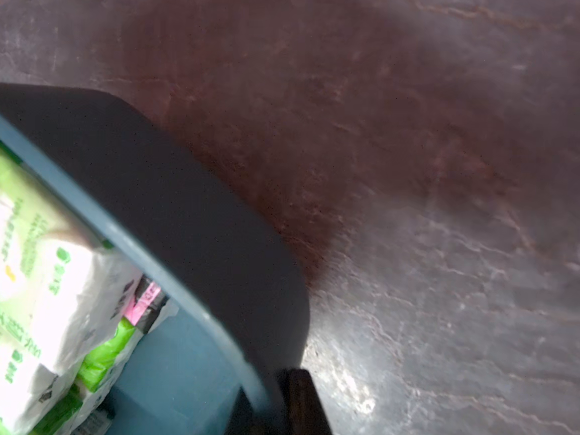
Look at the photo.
camera-to-point column 487, row 301 distance: 5.3 in
less depth (point column 75, row 47 vs point column 373, row 47): point column 373, row 47
point column 571, row 216 camera depth: 4.7 in
distance camera to point column 42, row 301: 3.7 in
point column 9, row 341 depth from viewpoint: 4.4 in
d(point column 363, row 251, point column 75, row 47): 7.1 in
point column 363, row 251 range from camera: 5.7 in
